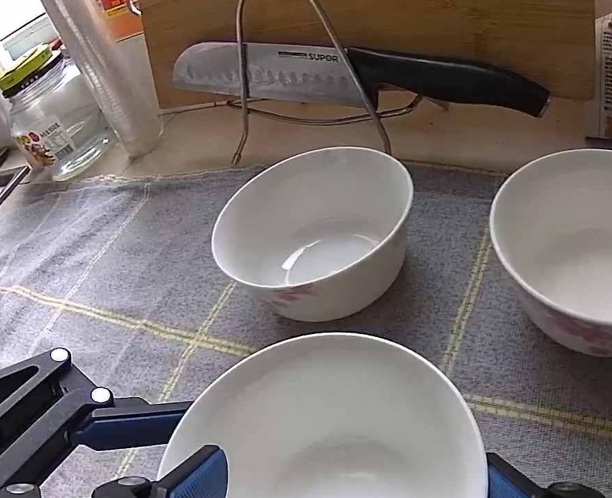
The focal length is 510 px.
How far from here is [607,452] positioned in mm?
178

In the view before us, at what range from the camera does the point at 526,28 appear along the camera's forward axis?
276mm

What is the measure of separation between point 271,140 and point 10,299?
0.889ft

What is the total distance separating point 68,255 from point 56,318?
74 millimetres

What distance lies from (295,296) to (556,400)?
13.0cm

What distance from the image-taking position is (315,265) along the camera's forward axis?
308 mm

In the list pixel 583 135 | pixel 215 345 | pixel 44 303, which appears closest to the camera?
pixel 215 345

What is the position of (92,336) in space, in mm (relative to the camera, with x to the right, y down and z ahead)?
(-154, 57, 343)

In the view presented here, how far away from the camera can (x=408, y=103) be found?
0.338m

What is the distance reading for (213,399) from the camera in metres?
0.165

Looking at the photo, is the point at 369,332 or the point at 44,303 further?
the point at 44,303

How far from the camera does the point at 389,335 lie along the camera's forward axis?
0.260 metres

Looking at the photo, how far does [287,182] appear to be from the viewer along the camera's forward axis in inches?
12.26

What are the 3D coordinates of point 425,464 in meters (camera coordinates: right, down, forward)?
(0.035, 0.063, 0.139)

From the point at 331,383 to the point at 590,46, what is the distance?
0.253m

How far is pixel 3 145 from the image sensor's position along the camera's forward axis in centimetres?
78.4

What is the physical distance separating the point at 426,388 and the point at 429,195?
0.665ft

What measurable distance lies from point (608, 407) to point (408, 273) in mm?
133

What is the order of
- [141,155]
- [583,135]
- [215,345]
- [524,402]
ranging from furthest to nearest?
1. [141,155]
2. [583,135]
3. [215,345]
4. [524,402]

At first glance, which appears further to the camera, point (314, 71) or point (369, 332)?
point (314, 71)

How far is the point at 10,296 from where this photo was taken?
0.411m

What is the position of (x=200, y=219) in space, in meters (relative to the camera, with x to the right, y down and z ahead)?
(-0.081, -0.024, 0.394)

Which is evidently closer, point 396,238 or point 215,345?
point 396,238
